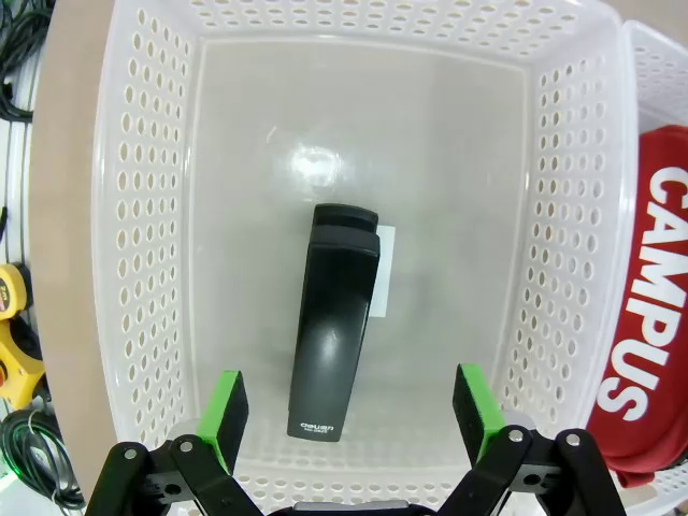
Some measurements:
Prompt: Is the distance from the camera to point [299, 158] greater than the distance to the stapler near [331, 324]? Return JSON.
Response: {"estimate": true}

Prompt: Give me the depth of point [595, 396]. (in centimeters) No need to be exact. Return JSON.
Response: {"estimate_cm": 15}

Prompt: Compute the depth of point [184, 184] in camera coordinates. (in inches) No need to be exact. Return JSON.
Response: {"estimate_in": 8}

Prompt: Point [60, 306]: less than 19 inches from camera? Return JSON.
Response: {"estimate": true}

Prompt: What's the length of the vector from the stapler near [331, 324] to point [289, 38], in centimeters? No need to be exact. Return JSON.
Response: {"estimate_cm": 15}

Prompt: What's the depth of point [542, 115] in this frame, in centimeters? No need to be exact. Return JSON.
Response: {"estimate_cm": 18}

